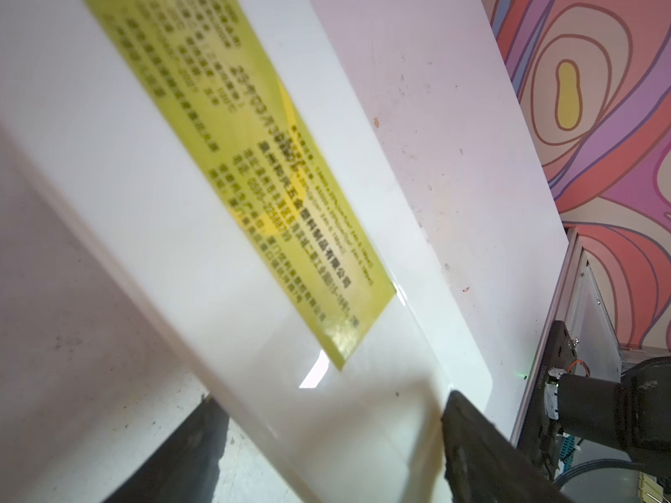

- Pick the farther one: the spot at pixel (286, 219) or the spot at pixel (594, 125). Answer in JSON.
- {"value": "spot at pixel (594, 125)"}
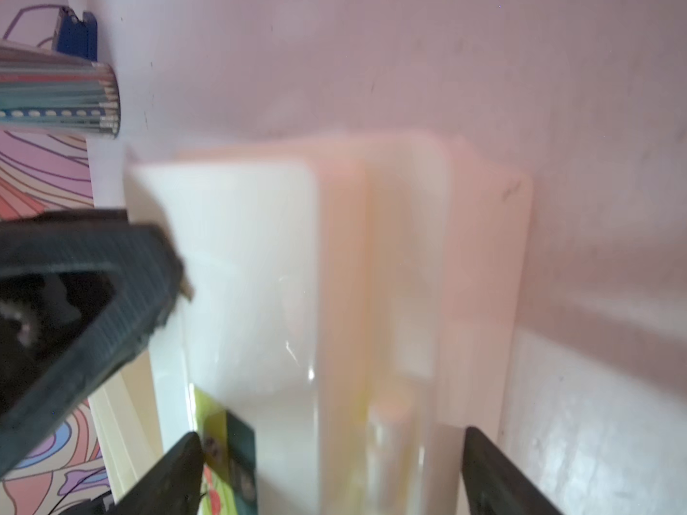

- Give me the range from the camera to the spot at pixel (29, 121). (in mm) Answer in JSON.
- {"value_mm": 353}
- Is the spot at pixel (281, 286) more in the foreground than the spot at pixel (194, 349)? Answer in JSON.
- {"value": true}
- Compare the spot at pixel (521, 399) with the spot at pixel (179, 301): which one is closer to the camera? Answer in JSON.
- {"value": "spot at pixel (179, 301)"}
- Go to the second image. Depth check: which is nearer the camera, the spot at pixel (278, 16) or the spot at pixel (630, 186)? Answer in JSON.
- {"value": "spot at pixel (630, 186)"}
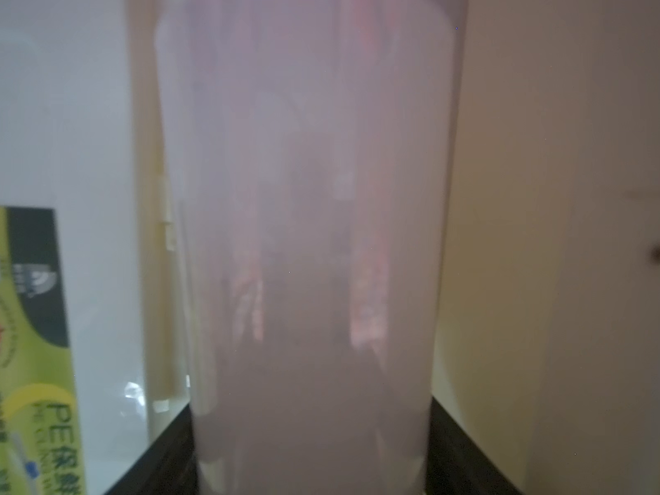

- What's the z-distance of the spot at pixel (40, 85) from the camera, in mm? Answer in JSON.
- {"value_mm": 81}
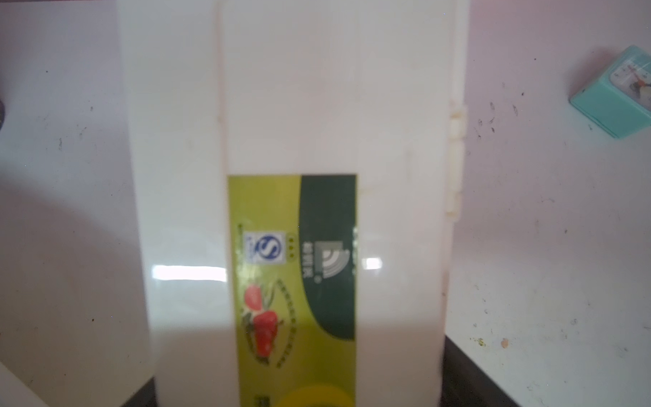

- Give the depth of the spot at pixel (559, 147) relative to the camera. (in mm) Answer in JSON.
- {"value_mm": 267}
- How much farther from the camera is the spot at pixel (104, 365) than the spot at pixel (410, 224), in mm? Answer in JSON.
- {"value_mm": 161}
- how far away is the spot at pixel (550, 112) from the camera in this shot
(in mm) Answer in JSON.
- {"value_mm": 278}
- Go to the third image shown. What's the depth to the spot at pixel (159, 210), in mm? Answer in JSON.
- {"value_mm": 91}
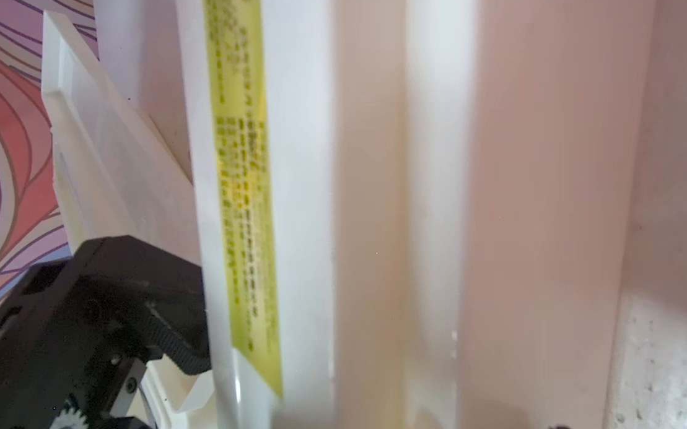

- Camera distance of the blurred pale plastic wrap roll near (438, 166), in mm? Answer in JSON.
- {"value_mm": 66}
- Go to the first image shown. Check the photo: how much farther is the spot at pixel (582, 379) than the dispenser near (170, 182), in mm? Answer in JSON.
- {"value_mm": 267}
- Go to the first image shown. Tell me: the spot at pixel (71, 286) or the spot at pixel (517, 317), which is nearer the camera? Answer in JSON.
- {"value": "spot at pixel (71, 286)"}
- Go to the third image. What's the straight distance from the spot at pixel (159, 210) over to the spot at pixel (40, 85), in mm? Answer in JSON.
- {"value_mm": 48}
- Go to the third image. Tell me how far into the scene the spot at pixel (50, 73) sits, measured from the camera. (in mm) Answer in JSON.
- {"value_mm": 81}
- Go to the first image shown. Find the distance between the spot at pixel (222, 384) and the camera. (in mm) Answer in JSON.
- {"value_mm": 67}
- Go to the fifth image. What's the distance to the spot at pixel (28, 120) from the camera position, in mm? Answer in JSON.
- {"value_mm": 631}
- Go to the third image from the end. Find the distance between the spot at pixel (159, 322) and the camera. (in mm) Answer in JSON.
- {"value_mm": 97}
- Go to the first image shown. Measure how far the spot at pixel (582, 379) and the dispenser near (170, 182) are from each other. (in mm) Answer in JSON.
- {"value_mm": 436}
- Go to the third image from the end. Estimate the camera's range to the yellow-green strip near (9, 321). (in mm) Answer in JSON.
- {"value_mm": 89}
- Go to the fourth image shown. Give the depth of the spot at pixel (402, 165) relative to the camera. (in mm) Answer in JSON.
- {"value_mm": 63}
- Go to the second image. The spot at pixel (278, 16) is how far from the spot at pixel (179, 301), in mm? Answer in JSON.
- {"value_mm": 173}
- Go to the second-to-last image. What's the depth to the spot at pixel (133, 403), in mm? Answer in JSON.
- {"value_mm": 62}
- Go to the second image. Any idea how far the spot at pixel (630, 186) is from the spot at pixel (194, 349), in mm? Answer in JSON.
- {"value_mm": 132}
